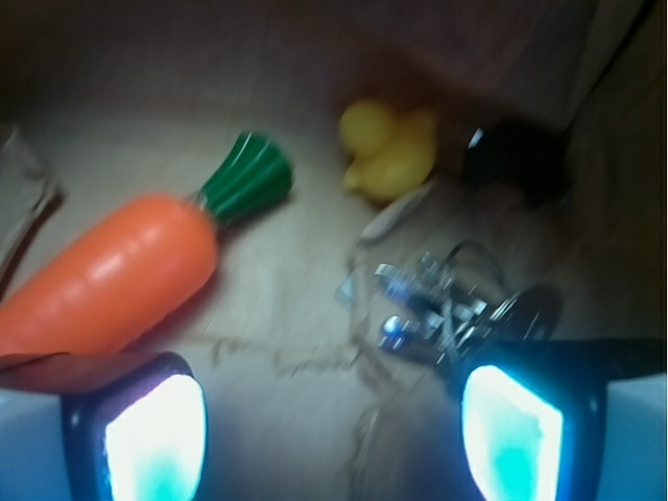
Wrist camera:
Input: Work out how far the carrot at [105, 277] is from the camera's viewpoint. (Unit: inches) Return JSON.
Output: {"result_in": 2.9}
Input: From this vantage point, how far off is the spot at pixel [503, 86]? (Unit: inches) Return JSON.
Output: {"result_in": 3.2}
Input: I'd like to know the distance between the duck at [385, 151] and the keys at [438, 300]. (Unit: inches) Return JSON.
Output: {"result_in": 2.0}
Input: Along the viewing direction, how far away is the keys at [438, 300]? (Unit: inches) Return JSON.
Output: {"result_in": 4.4}
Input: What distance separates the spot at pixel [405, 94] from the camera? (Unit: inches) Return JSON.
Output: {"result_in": 4.4}
